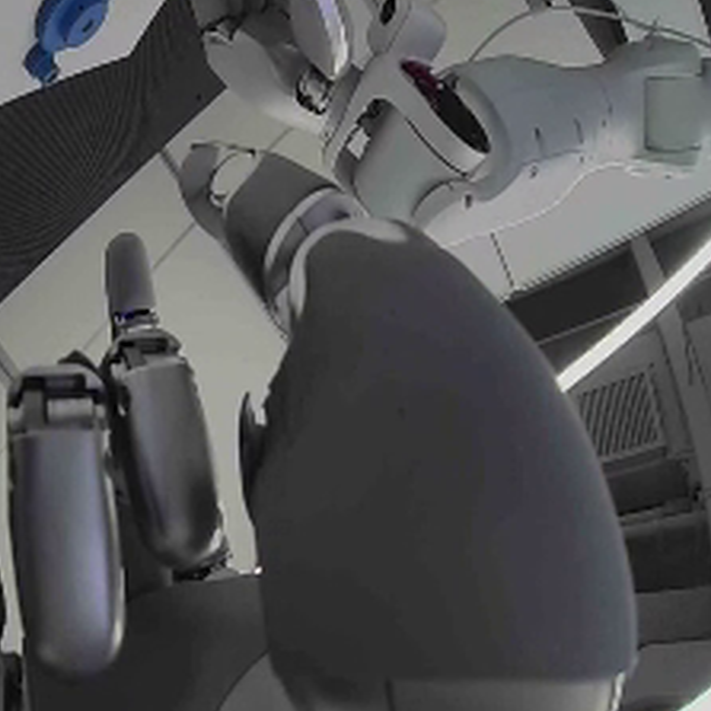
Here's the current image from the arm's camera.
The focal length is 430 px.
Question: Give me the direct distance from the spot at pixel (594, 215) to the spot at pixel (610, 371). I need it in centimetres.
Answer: 135 cm

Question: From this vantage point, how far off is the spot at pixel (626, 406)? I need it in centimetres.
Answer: 255 cm

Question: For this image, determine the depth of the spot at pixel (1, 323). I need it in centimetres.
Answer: 98 cm

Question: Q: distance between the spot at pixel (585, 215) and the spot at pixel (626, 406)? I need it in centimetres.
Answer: 148 cm

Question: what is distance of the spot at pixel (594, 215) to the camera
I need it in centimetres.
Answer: 154 cm

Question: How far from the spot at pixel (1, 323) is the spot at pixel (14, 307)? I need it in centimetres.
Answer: 6 cm

